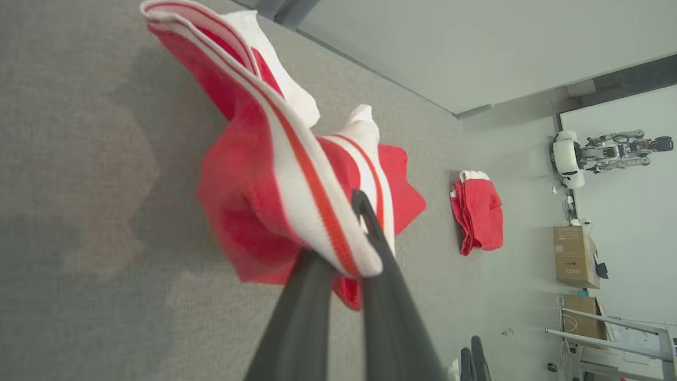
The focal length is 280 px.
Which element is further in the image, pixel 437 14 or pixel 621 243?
pixel 621 243

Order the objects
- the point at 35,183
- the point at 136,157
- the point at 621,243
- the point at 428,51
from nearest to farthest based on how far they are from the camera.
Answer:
1. the point at 35,183
2. the point at 136,157
3. the point at 428,51
4. the point at 621,243

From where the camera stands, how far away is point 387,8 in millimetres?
633

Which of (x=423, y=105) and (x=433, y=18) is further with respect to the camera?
(x=433, y=18)

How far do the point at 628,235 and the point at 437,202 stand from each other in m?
3.523

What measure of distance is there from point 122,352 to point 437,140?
0.528 metres

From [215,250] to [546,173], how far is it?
3420 millimetres

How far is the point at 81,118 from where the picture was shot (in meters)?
0.178

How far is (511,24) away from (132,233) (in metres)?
0.905

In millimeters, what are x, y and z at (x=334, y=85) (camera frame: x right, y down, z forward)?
(-4, -139, 357)

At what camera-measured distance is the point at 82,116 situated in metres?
0.179

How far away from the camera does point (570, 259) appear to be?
7.942 ft

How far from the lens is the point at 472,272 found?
559mm

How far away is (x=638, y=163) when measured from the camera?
2.652 meters

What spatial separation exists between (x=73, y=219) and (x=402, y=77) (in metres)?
0.942

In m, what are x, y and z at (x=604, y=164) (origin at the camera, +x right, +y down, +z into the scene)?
(2.885, -0.276, 2.843)

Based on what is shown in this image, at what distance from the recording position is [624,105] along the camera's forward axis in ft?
9.839

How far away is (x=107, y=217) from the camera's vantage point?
183 mm

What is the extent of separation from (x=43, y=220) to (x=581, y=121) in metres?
4.588

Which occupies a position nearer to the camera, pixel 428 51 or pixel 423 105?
pixel 423 105

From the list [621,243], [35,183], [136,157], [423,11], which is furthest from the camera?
[621,243]

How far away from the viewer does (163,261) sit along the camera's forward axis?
20.2 cm

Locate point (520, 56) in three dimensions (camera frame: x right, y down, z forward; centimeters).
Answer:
(56.9, -41.6, 82.2)
